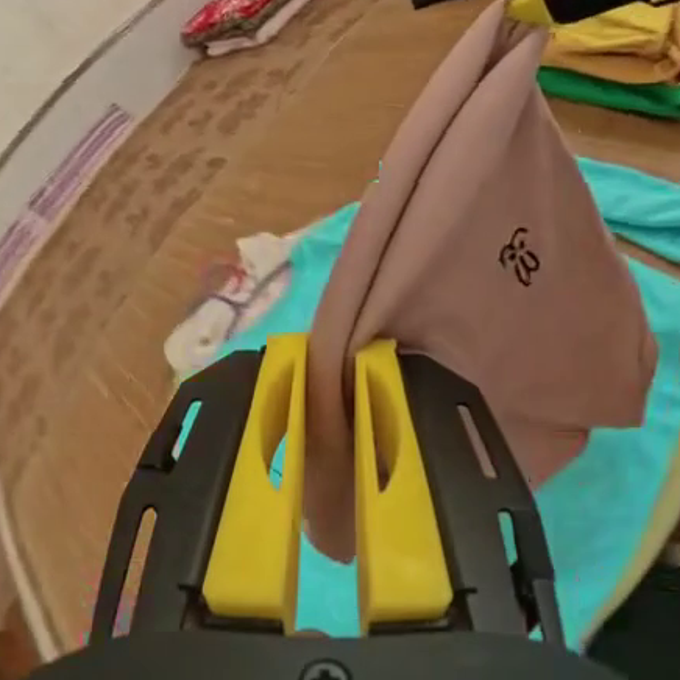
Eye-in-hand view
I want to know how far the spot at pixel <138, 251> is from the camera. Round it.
That's 109 centimeters.
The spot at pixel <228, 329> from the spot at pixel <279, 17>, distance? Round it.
roughly 143 centimeters
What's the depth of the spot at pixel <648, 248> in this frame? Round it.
Roughly 42 centimeters from the viewpoint.
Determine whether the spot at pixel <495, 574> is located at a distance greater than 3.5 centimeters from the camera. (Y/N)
Y
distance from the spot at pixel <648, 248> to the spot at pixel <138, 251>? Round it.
The distance is about 112 centimeters.
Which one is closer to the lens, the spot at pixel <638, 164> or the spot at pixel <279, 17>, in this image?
The spot at pixel <638, 164> is the nearer one.
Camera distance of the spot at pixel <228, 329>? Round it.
It's 69 centimeters away.
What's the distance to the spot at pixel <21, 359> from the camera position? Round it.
About 121 centimeters.
